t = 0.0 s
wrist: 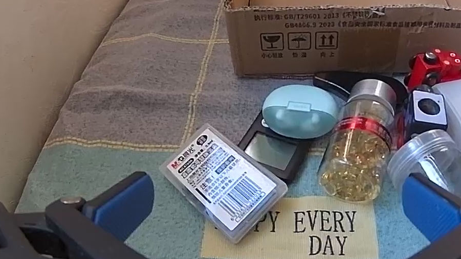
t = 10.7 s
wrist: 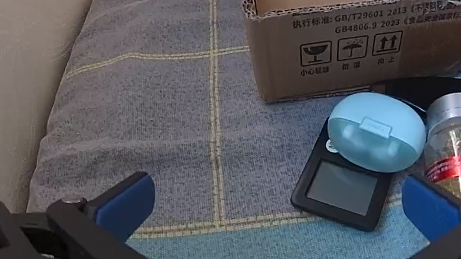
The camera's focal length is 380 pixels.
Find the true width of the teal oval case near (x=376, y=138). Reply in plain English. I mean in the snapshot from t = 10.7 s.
Around 5.9 centimetres across.
